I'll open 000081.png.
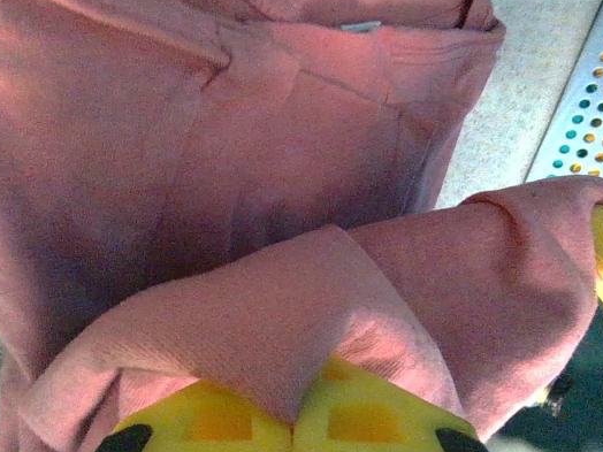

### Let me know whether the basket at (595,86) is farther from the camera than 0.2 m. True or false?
True.

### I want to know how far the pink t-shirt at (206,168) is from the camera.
0.161 m.

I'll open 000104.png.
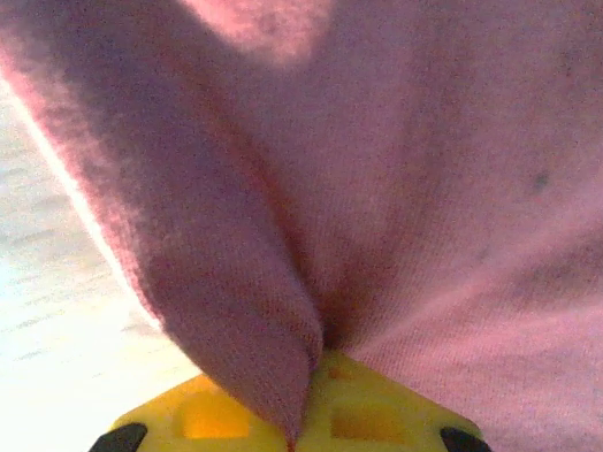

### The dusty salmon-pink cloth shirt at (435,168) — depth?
0.087 m.

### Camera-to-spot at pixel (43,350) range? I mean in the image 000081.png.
0.134 m.

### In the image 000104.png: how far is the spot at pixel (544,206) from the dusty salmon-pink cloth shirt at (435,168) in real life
0.027 m.

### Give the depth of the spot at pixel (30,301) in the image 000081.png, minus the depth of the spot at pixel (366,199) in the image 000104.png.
0.042 m.

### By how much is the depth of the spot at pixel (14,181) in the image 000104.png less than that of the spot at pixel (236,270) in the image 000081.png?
0.032 m.

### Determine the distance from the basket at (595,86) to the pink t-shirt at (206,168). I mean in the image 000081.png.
0.408 m.

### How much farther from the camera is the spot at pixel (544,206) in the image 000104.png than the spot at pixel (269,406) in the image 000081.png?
0.025 m.

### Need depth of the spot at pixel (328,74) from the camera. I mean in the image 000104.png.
0.078 m.

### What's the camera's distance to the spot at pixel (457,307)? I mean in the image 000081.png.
0.166 m.

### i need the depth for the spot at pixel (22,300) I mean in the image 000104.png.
0.090 m.

